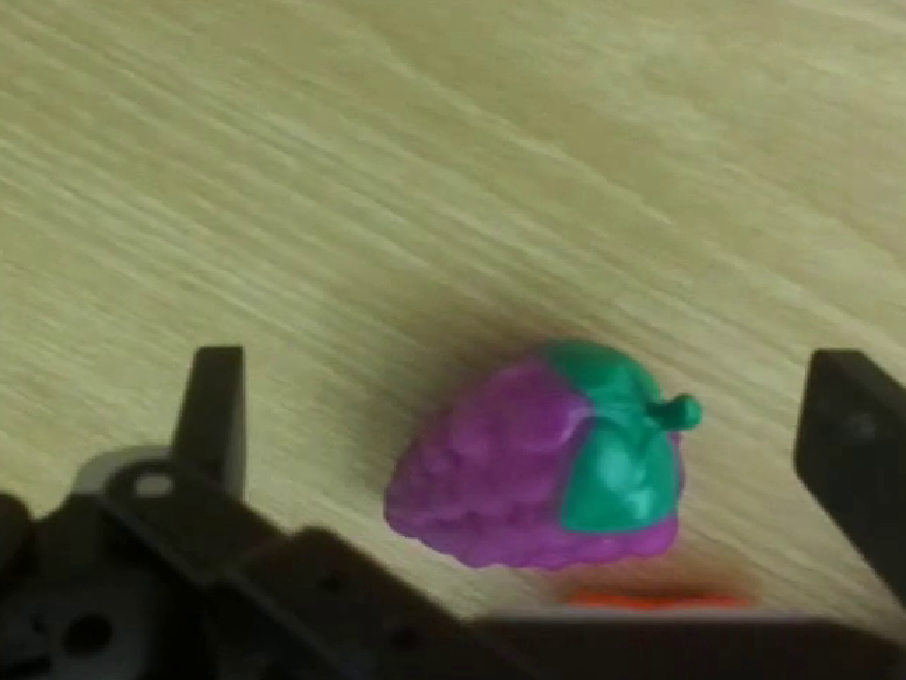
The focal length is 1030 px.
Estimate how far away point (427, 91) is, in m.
0.23
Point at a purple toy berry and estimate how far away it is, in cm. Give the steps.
Pixel: (540, 477)
Edges: (422, 433), (683, 483)
Size in the image = √((683 - 422)² + (483 - 433)²) = 266 px
Actual size ≈ 5.5 cm
Distance = focal length × actual size / size in the image = 1030 × 5.5 / 266 = 21.3 cm
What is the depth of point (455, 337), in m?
0.25
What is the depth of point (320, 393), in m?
0.26
